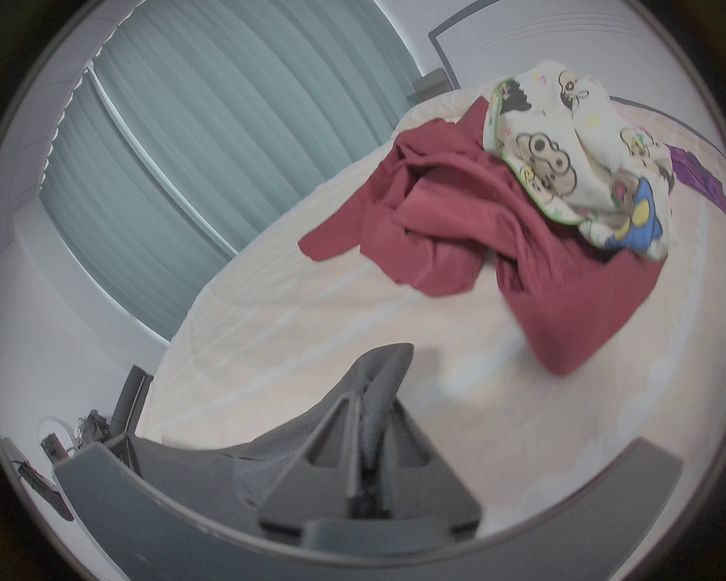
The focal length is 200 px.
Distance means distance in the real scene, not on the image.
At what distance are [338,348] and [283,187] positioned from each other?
4.365 ft

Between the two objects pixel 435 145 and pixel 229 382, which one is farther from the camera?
pixel 229 382

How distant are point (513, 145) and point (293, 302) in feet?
0.944

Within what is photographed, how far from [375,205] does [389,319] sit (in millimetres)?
106

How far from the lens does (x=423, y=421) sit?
0.094 meters

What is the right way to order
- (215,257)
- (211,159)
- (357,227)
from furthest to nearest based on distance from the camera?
(215,257)
(211,159)
(357,227)

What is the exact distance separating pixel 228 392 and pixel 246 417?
0.230ft

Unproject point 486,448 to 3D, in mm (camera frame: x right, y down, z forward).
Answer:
(61, 77, 69)

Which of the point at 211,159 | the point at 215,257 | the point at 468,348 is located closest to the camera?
the point at 468,348

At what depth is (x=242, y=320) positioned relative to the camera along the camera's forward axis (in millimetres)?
326

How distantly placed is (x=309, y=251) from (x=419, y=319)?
0.197 m

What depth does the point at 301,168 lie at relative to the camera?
3.632ft

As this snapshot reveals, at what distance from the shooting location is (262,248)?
644 millimetres

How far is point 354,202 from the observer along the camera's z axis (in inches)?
8.62

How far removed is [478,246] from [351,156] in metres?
1.327

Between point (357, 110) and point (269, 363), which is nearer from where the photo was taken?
point (269, 363)

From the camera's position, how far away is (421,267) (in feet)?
0.454

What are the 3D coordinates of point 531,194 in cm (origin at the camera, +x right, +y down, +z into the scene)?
(11.8, -6.8, 10.1)

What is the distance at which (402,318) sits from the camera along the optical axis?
150mm

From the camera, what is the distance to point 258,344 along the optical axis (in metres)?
0.241

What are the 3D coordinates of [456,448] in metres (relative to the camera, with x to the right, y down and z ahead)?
(0.048, 0.080, 0.077)

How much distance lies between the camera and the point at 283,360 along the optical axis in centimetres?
19.4

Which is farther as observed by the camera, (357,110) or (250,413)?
(357,110)
